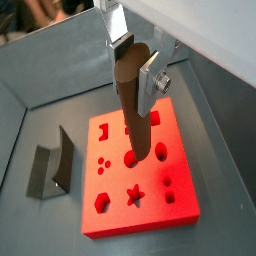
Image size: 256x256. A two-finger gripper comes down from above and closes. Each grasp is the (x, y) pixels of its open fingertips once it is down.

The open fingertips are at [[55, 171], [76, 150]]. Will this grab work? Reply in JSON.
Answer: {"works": true}

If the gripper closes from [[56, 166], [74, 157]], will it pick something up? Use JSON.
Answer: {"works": true}

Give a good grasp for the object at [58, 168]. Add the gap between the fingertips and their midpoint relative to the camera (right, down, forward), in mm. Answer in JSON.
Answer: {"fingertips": [[56, 156], [74, 140]], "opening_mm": 58, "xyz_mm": [-166, 43, 436]}

